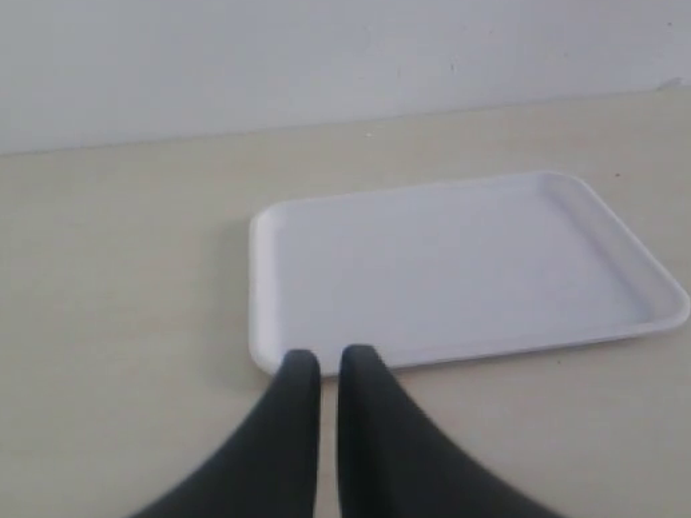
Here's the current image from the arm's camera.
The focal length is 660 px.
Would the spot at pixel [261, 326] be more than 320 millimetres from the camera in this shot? Yes.
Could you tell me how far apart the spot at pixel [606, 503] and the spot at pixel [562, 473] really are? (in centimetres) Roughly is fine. 2
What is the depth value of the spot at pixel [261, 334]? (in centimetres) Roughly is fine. 40
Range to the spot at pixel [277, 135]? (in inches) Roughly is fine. 26
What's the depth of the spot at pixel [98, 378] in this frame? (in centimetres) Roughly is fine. 39
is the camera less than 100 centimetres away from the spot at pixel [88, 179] Yes.
